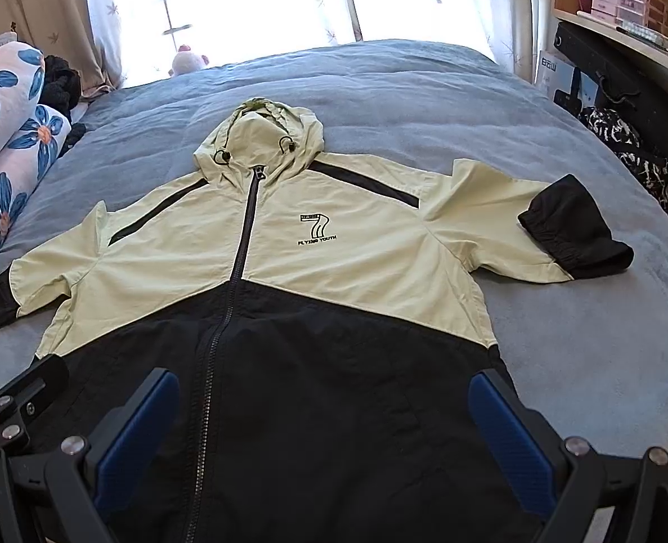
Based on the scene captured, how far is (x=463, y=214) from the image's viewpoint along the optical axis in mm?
434

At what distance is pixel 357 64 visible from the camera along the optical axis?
90.7cm

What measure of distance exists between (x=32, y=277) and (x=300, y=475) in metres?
0.568

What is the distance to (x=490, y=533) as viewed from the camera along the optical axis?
0.580ft

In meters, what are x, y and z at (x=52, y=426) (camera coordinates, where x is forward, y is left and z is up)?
(0.249, 0.303, -0.169)

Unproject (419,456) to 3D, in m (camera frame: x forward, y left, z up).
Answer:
(0.232, -0.066, -0.142)

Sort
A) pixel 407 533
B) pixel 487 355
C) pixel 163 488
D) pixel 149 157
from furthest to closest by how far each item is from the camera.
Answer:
pixel 149 157 > pixel 487 355 > pixel 163 488 > pixel 407 533

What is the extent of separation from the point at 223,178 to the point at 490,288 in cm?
44.4

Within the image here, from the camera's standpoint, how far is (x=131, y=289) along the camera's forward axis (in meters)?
0.385

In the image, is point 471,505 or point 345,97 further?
point 345,97

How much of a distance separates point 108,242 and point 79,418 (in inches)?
11.90

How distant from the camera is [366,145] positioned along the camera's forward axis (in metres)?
0.581

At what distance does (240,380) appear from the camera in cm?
28.7

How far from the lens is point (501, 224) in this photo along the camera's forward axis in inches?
16.46

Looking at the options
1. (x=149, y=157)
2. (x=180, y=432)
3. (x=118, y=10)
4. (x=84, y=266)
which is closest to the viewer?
(x=180, y=432)

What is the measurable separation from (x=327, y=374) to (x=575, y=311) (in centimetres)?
28.5

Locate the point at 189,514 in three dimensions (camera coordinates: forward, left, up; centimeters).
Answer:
(20.3, 11.2, -19.1)

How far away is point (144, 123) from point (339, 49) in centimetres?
72.2

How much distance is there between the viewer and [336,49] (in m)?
1.058

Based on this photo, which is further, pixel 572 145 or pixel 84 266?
pixel 572 145

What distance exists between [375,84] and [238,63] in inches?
25.19

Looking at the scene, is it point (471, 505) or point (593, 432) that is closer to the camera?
point (471, 505)

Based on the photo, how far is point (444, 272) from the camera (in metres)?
0.363
